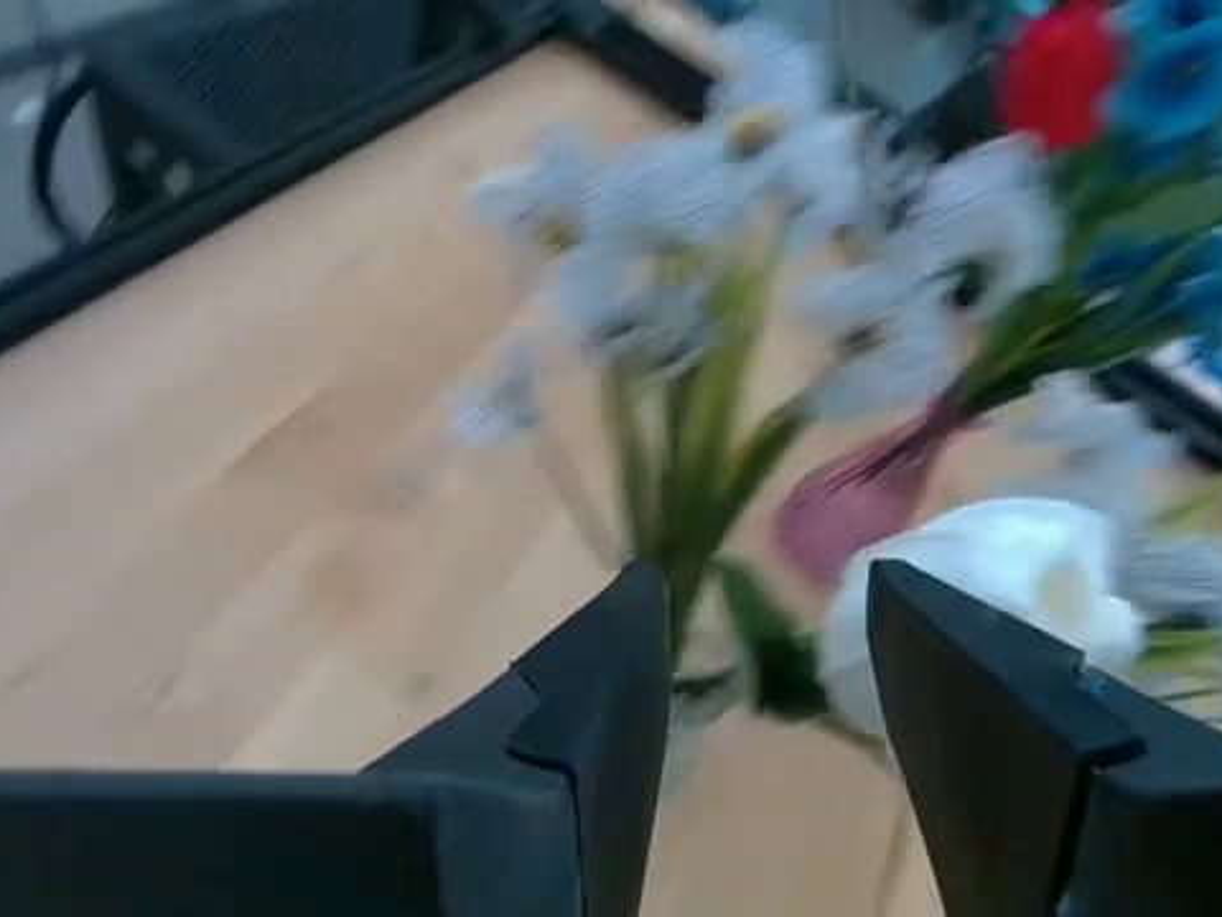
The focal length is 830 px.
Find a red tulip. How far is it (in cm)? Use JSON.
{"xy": [1065, 59], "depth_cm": 26.0}
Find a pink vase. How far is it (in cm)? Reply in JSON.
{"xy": [849, 508], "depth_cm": 47.6}
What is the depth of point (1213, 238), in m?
0.281
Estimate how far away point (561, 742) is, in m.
0.062
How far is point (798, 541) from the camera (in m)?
0.514
